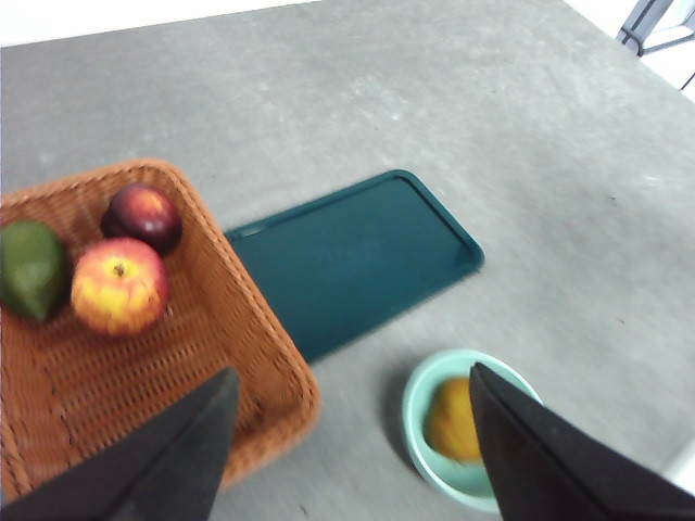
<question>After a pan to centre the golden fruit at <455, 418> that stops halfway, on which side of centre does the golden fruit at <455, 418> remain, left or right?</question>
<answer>right</answer>
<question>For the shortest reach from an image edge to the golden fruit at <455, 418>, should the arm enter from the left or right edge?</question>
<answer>right</answer>
